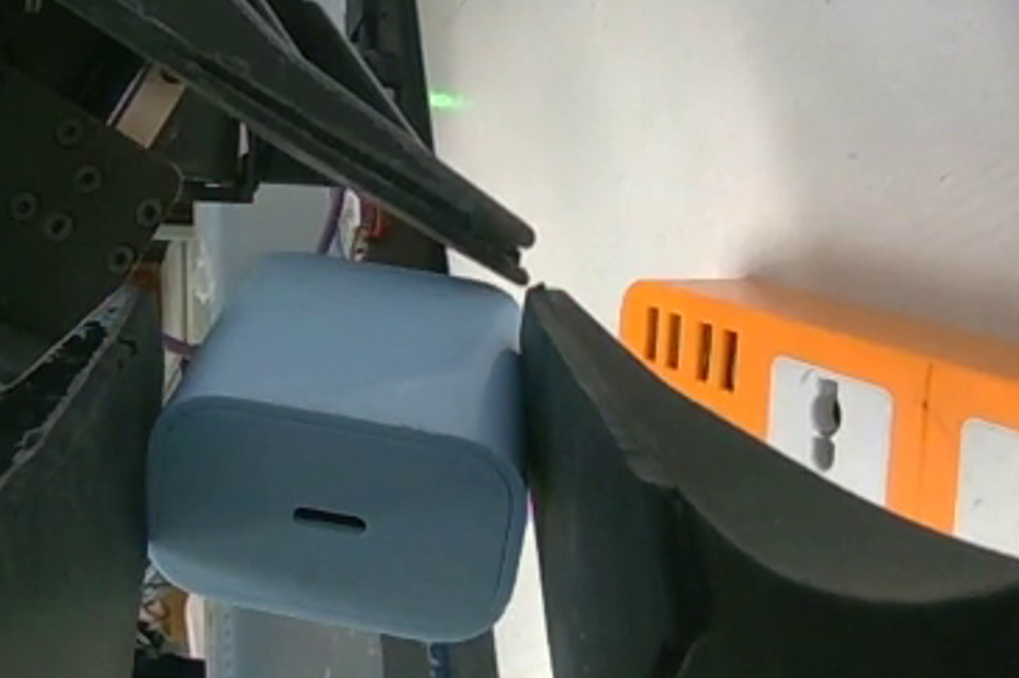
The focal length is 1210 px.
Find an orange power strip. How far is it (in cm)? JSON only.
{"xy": [1014, 445], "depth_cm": 18.6}
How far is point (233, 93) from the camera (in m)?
0.17
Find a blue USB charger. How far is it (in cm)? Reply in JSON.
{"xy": [341, 461], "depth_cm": 13.1}
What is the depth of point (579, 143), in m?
0.39
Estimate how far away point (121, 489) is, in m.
0.11
